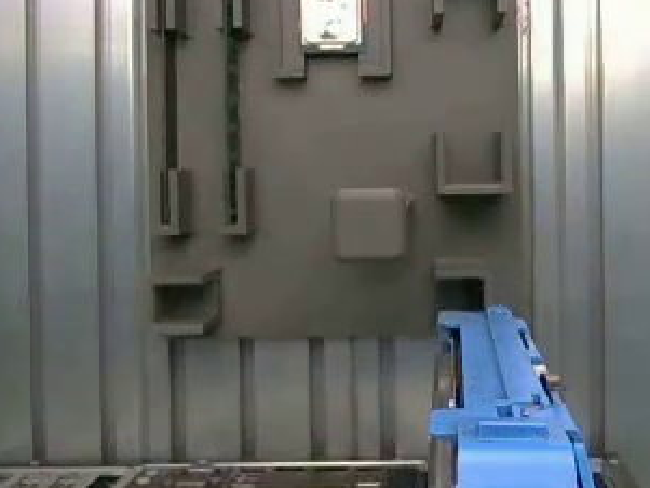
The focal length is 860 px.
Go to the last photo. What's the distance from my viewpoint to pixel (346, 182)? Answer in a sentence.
Looking through the camera, pixel (346, 182) is about 18.8 in away.
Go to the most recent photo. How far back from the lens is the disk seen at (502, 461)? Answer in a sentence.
Looking through the camera, the disk seen at (502, 461) is about 4.9 in away.
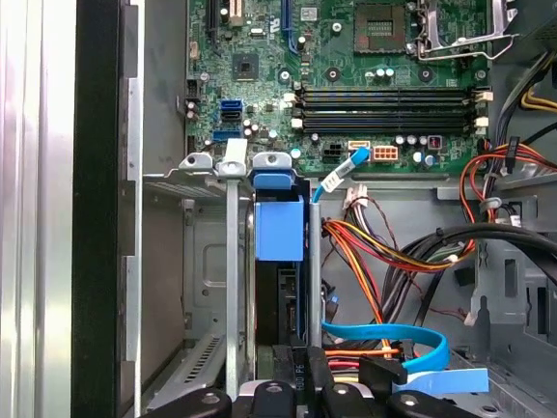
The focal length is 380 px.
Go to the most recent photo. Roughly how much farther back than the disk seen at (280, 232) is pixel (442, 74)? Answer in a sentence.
With the disk seen at (280, 232) set to zero depth, pixel (442, 74) sits at 5.6 in.
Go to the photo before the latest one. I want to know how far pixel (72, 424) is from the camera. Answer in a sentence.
The estimated depth of pixel (72, 424) from the camera is 20.5 in.
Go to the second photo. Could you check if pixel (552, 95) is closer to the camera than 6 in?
no
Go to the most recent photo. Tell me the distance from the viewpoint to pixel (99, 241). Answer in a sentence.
The camera is separated from pixel (99, 241) by 6.1 in.
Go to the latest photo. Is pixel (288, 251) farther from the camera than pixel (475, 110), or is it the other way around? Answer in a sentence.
Of the pair pixel (288, 251) and pixel (475, 110), the one farther out is pixel (475, 110).
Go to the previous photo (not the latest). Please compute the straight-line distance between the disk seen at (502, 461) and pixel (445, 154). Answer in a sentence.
The disk seen at (502, 461) and pixel (445, 154) are 14.0 in apart.
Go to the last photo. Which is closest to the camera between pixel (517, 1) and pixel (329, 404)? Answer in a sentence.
Weighing pixel (517, 1) against pixel (329, 404) for camera distance, the nearer is pixel (329, 404).
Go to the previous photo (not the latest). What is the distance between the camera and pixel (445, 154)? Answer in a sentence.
The camera is separated from pixel (445, 154) by 18.4 in.
